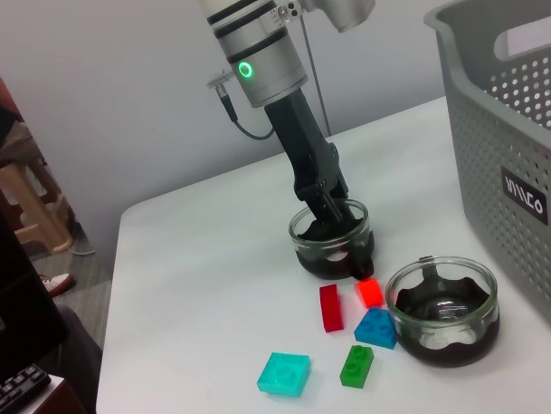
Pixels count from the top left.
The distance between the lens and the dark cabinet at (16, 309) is 68.0cm.
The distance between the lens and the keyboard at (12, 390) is 74.6cm.
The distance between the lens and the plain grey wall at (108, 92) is 73.3cm.
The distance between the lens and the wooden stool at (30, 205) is 200.3cm.
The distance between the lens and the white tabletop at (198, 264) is 59.4cm.
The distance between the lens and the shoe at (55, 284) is 184.2cm.
